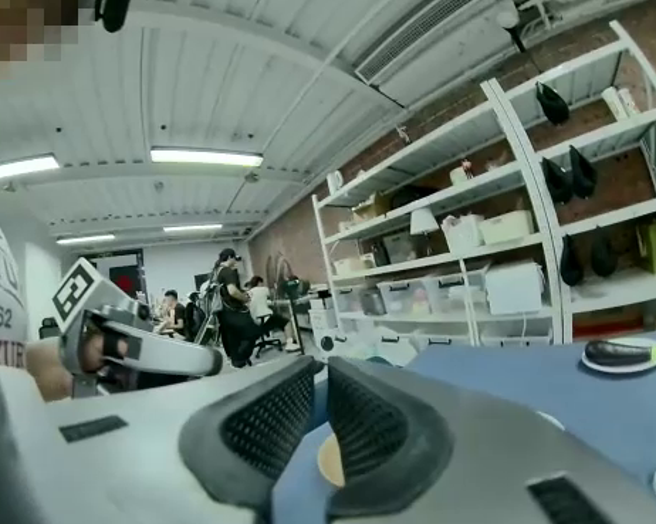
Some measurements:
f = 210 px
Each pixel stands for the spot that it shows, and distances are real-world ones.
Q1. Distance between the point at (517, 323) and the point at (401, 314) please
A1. About 83.7 cm

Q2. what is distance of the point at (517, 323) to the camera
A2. About 105.1 cm

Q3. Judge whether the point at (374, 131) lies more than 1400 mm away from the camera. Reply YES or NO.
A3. YES

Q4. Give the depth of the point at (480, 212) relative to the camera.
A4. About 159.4 cm

